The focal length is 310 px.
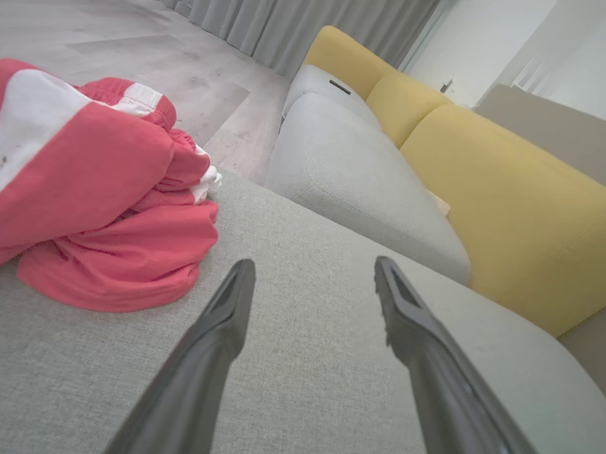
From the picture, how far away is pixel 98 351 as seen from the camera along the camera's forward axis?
18.3 centimetres

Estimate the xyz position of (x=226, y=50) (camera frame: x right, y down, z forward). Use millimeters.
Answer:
(-733, -1698, 3019)

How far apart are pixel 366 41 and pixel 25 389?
13.003 ft

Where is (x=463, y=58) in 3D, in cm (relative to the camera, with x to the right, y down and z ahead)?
(114.9, -121.6, 219.1)

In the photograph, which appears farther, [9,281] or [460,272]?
[460,272]

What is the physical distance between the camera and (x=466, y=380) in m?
0.058

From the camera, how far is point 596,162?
99.4 centimetres

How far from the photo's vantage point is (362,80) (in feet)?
8.901

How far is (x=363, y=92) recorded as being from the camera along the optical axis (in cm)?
275.6

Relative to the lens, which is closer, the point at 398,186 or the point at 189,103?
the point at 398,186

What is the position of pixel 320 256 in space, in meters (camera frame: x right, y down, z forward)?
(0.022, 0.036, 0.374)

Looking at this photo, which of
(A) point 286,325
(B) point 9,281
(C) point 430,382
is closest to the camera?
(C) point 430,382

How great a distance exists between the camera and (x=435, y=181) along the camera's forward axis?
125.2 cm

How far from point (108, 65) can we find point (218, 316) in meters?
1.745

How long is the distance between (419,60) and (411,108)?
1.581 meters

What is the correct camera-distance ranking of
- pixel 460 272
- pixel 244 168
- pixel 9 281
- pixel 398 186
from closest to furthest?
pixel 9 281
pixel 460 272
pixel 398 186
pixel 244 168

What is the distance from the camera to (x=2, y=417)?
0.464 feet

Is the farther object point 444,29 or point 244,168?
point 444,29

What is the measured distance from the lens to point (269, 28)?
333.5 cm

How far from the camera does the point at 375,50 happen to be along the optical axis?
343.8cm

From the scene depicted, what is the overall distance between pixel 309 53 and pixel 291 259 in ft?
9.399

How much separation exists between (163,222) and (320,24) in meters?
3.769

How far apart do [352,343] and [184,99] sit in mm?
1611
